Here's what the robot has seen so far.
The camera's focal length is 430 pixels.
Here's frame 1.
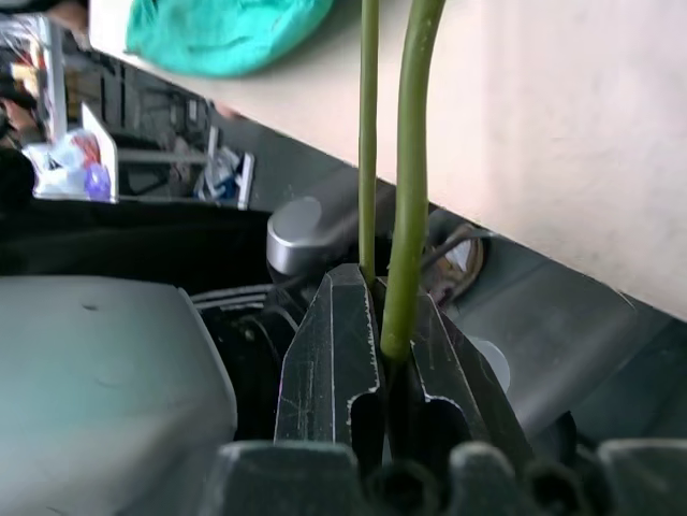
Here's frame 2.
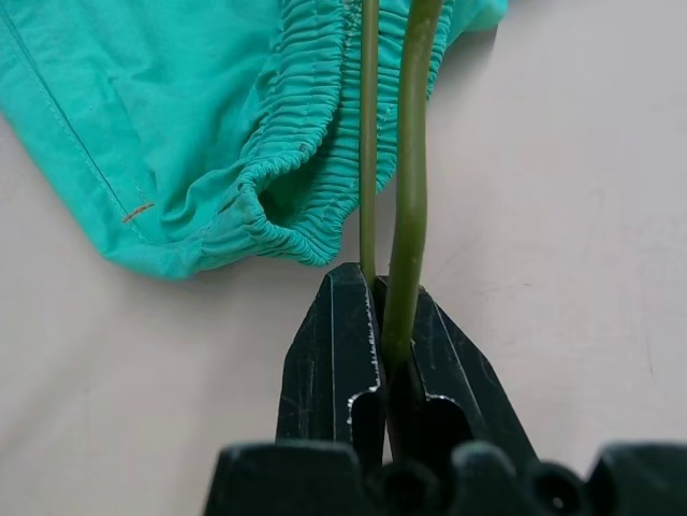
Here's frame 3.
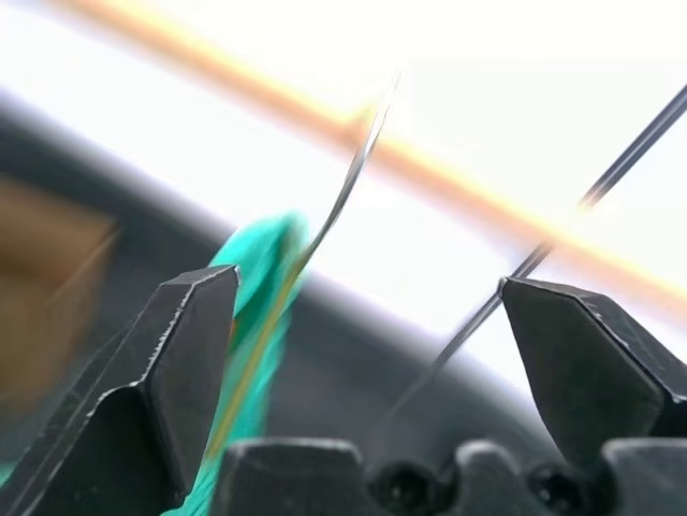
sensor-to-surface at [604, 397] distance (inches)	2.8
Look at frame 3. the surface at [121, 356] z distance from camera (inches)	2.5
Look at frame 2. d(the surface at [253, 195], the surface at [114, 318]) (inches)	2.5
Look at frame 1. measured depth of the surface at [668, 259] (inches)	4.0
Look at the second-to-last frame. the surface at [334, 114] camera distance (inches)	4.4
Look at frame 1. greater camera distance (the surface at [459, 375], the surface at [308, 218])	surface at [308, 218]
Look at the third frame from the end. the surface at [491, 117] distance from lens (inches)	5.1
